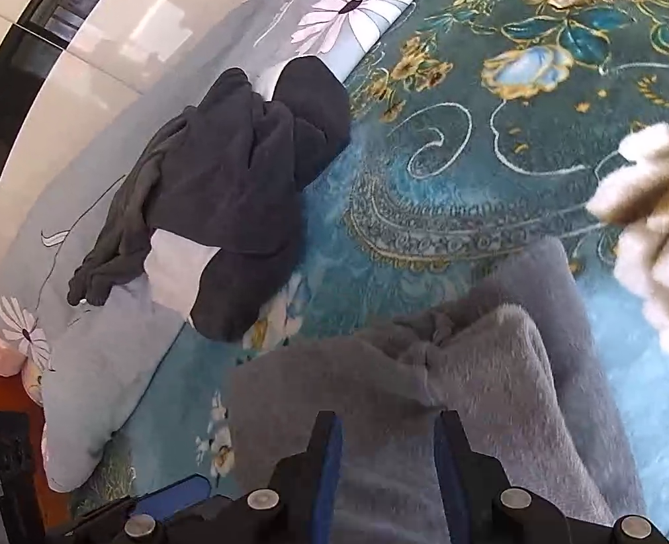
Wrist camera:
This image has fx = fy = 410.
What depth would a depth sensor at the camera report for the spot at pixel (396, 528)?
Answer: 148mm, roughly.
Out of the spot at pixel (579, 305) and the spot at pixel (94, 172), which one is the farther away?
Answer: It would be the spot at pixel (94, 172).
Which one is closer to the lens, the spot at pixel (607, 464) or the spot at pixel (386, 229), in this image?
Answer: That would be the spot at pixel (607, 464).
